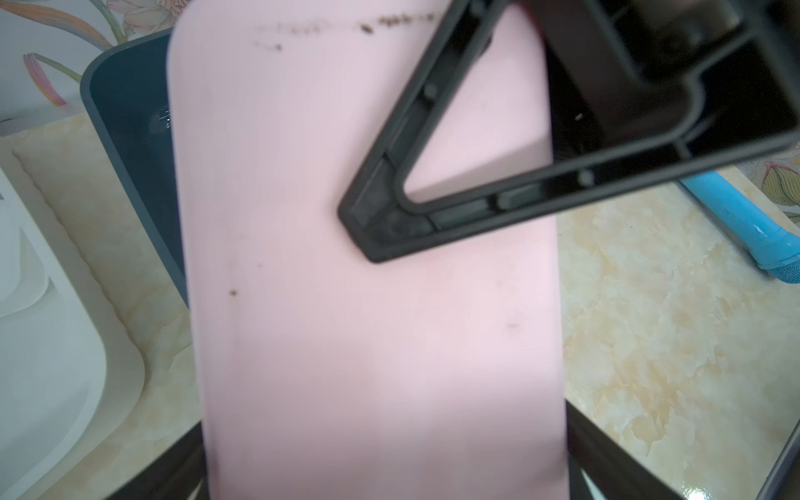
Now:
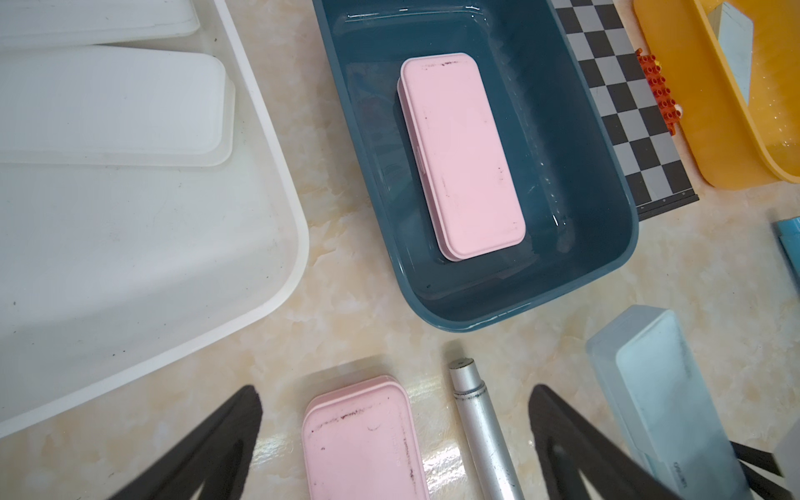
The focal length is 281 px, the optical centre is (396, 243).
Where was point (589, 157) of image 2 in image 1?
hidden
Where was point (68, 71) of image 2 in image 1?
out of view
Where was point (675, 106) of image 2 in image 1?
hidden
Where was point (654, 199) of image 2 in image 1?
hidden
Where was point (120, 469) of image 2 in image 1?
out of view
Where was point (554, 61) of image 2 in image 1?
hidden
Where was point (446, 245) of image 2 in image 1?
hidden
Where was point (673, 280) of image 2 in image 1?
[566, 238]
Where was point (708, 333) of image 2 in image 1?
[618, 276]
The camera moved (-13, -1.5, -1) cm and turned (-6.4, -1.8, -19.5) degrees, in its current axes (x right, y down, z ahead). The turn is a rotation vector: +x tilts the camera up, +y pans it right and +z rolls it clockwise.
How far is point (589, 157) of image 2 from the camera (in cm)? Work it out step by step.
Same point in image 1: hidden, so can't triangulate
Estimated depth ≈ 29.3 cm
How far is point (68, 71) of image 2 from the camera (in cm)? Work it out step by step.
Same point in image 1: out of view, so can't triangulate
Estimated depth ≈ 21.8 cm
